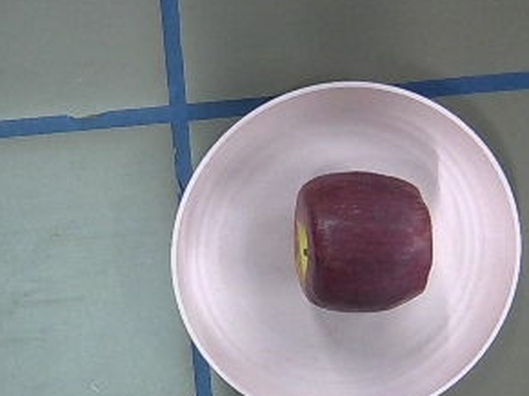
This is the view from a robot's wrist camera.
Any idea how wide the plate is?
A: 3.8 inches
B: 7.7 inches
B

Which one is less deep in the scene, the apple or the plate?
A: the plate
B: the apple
B

